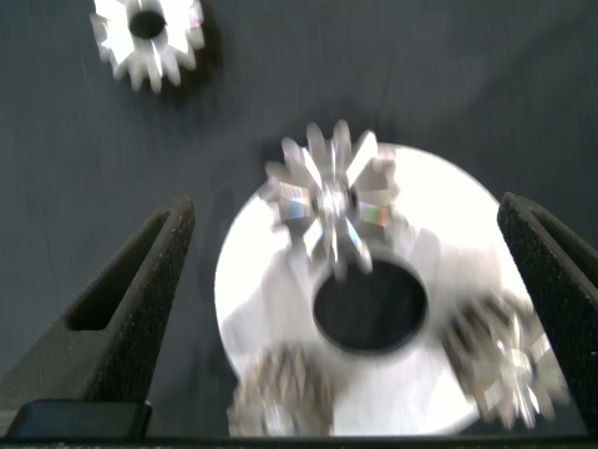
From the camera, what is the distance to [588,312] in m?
0.08

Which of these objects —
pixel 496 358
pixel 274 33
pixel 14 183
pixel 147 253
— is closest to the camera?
pixel 147 253

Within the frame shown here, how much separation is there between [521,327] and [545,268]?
2.62 inches

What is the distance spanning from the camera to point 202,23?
0.17 metres

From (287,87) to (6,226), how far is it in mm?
151

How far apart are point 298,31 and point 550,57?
0.10 m

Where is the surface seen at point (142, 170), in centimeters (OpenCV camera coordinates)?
(-7.1, -2.5, 18.6)

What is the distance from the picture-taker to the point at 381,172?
16.4 cm

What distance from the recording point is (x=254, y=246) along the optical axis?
6.98 inches

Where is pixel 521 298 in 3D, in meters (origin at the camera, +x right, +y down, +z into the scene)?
(0.092, 0.031, 0.165)

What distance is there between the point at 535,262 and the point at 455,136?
0.264 feet

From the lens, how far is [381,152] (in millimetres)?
167

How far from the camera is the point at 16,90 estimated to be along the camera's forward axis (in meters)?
0.18

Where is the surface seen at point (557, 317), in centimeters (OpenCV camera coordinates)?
(6.1, 2.2, 9.4)

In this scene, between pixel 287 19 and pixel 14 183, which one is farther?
pixel 14 183

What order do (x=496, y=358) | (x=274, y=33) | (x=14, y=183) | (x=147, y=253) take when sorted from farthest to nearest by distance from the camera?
(x=14, y=183) → (x=274, y=33) → (x=496, y=358) → (x=147, y=253)

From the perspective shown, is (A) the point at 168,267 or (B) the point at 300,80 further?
(B) the point at 300,80

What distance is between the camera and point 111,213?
19.1cm

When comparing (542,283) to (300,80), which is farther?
(300,80)

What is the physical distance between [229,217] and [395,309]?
0.279ft

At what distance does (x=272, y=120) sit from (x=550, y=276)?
122 millimetres

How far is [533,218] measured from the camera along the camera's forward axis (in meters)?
0.11

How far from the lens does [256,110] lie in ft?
0.57
